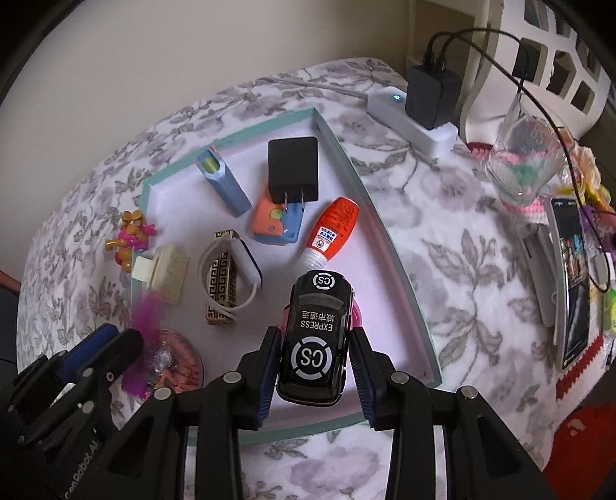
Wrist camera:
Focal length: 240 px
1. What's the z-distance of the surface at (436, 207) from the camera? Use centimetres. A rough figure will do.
about 19 cm
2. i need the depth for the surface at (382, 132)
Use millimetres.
about 231 mm
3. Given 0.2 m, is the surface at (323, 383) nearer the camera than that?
yes
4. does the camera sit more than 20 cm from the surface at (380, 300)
no
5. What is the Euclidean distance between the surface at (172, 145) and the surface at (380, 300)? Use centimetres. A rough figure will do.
about 37 cm
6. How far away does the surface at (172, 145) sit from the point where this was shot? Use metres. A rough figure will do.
about 0.29 m
